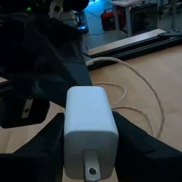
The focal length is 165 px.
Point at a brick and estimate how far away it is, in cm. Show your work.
Position in the image: (90, 124)
Opposite edges: (64, 133), (118, 133)
Apparent span = 118 - 64 = 54 px
Actual span ~ 2.3 cm
Distance from the camera = focal length * actual span / apparent span = 165 * 2.3 / 54 = 7.0 cm
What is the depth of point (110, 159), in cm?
7.3
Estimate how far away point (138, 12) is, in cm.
269.4
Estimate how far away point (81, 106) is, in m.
0.081
